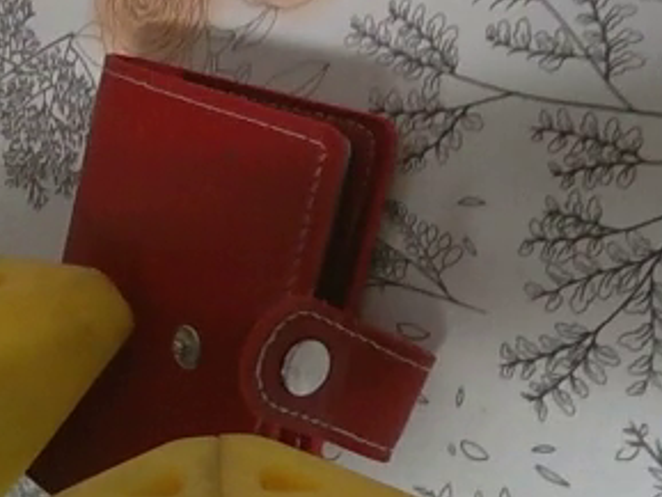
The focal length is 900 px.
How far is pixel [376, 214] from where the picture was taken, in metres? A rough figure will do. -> approx. 0.17 metres
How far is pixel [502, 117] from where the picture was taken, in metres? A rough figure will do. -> approx. 0.17 metres
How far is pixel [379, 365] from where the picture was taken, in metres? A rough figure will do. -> approx. 0.16 metres
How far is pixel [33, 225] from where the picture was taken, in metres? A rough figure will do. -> approx. 0.23 metres
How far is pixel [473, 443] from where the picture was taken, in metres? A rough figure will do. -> approx. 0.17 metres
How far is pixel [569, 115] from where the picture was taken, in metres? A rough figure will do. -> approx. 0.16 metres
